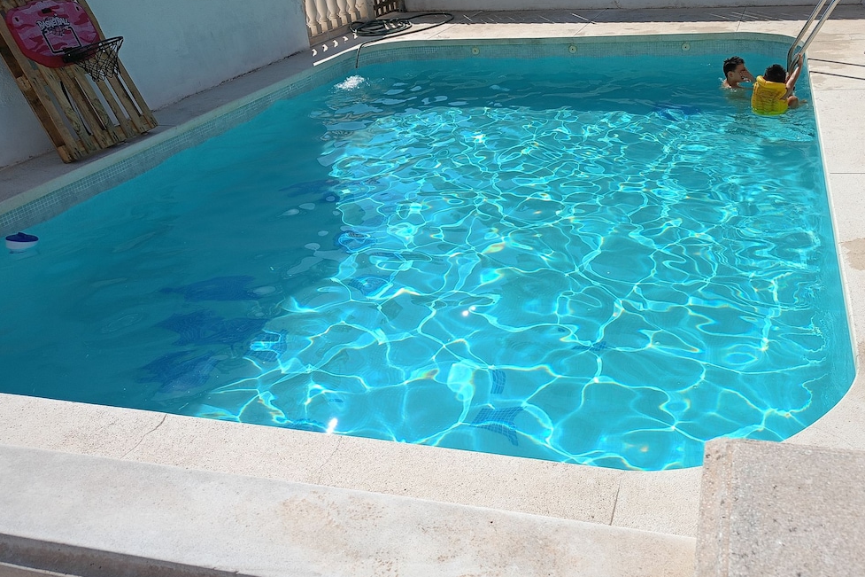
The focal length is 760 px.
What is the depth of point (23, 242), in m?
5.78
